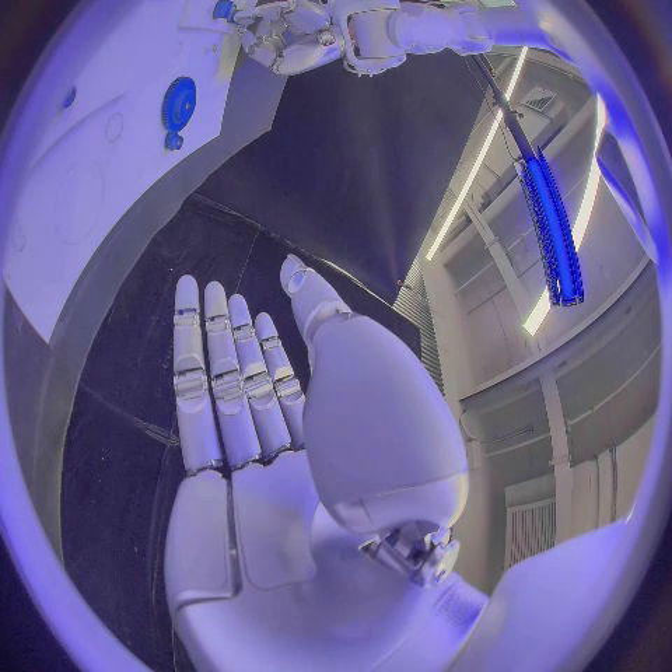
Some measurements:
Which is the closer of the two, point (x=483, y=420) or point (x=284, y=307)?
Answer: It's point (x=284, y=307).
Report the depth value at point (x=479, y=434). [cm]
Answer: The depth is 142.3 centimetres.
How far does the camera sit from point (x=461, y=382) in cm?
Answer: The camera is 158.5 centimetres from point (x=461, y=382).
Of point (x=381, y=188) and point (x=242, y=188), which has the smaller depth?
Answer: Point (x=242, y=188) is nearer the lens.
Tell me the distance between point (x=275, y=280) and point (x=242, y=188). [cm]
Answer: I get 43.6 centimetres.
Camera distance of point (x=275, y=280) in cm?
Answer: 82.2 centimetres, roughly.
